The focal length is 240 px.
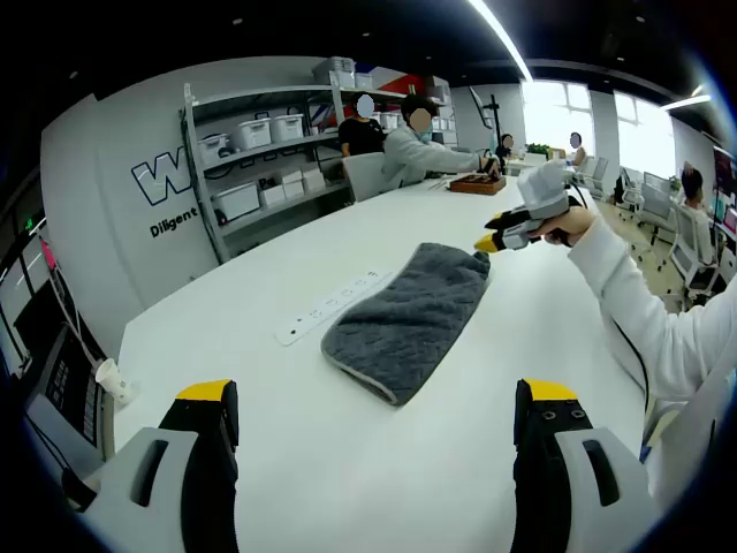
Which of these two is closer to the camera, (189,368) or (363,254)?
(189,368)

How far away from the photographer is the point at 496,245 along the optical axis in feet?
1.22

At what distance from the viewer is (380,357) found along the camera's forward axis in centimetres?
31.4

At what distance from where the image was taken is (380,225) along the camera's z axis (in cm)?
87.3

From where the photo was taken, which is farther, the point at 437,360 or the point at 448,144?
the point at 448,144

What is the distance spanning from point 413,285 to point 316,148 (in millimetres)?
2868

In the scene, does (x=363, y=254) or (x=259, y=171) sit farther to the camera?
(x=259, y=171)

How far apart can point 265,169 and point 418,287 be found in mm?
2596

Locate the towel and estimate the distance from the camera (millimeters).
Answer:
[408,316], 361 millimeters

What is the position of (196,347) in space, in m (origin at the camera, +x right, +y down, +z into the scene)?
(-0.382, 0.154, 0.409)

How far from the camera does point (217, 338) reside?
433 mm

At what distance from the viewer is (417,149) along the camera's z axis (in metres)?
1.23

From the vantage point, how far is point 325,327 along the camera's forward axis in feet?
1.39

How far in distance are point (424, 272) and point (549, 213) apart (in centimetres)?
27.0

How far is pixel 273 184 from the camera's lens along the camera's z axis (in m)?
2.48

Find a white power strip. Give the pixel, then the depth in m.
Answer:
(328,307), 0.476 m

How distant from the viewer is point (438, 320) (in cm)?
34.6

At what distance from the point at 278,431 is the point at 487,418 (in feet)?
0.85

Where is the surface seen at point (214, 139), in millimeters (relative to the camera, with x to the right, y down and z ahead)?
(-1308, -1128, 1462)

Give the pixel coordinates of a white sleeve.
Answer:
(645, 305)
